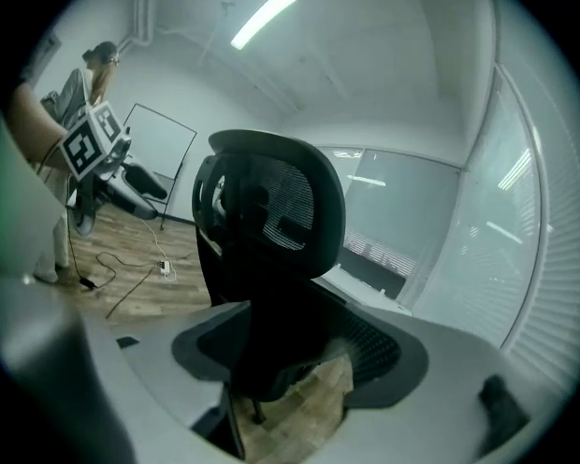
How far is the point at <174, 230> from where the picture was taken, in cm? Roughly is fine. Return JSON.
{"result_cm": 214}

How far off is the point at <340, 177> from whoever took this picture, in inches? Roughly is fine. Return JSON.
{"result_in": 73}

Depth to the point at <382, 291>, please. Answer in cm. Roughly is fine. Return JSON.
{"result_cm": 123}

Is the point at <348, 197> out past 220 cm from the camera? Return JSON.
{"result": false}

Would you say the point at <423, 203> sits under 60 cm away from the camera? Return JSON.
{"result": false}

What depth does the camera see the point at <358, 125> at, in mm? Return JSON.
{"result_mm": 1815}

